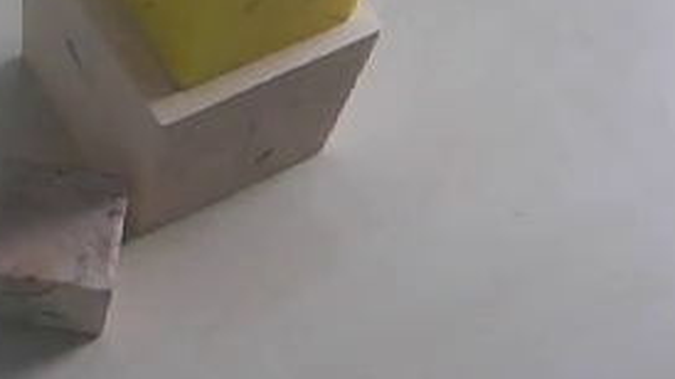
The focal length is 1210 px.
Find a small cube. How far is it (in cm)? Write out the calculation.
Pixel: (52, 237)
Edges: (37, 325), (63, 165)
Apparent size = √((63 - 37)² + (325 - 165)²) = 162 px
Actual size ≈ 5.1 cm
Distance from the camera = focal length × actual size / apparent size = 1210 × 5.1 / 162 = 38.1 cm
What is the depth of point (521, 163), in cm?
45.3
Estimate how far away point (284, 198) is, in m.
0.426
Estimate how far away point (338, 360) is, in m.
0.406
